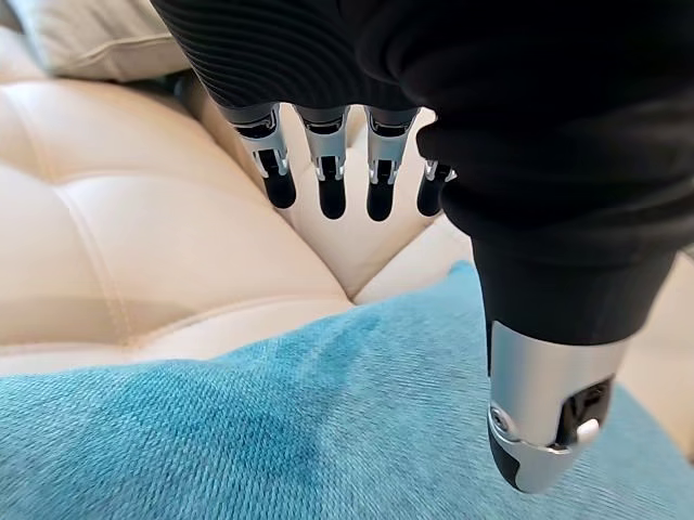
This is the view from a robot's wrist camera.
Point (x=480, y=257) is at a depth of 5.5 cm.
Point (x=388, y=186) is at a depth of 17.4 cm.
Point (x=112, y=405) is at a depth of 12.5 cm.
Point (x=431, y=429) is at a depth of 15.2 cm.
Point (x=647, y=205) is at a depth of 4.0 cm.
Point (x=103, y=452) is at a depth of 11.3 cm.
